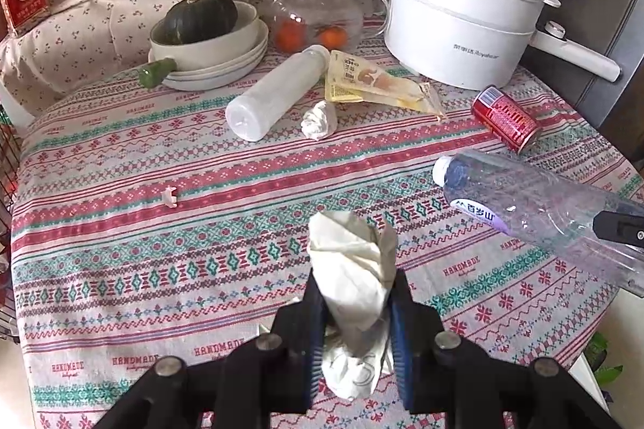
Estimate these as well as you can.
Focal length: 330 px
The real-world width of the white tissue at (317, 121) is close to 36 mm.
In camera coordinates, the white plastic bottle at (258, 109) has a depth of 306 mm.
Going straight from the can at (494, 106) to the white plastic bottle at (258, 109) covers 268 mm.
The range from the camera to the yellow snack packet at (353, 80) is 368 mm.
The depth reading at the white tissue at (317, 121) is 332 mm.
